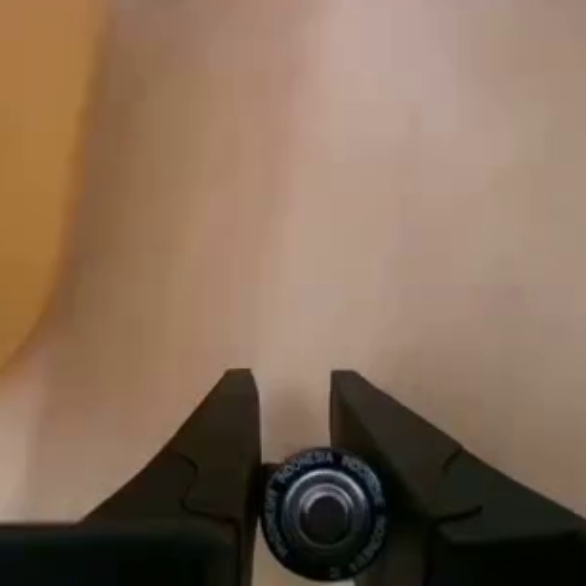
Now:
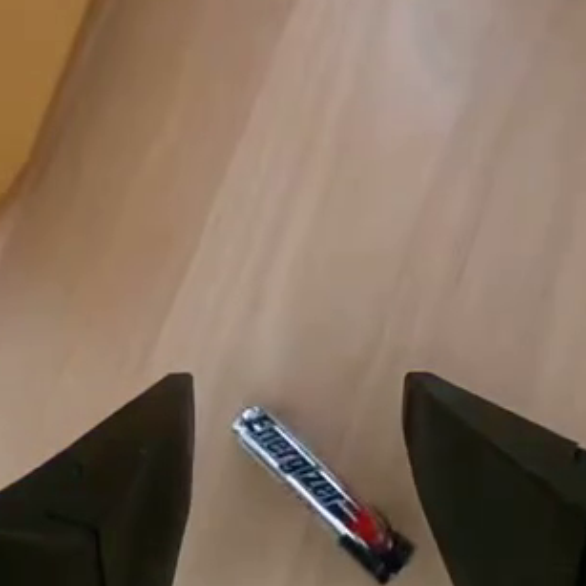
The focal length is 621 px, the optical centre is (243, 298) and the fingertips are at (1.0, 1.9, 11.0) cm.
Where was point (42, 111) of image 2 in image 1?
[61, 223]
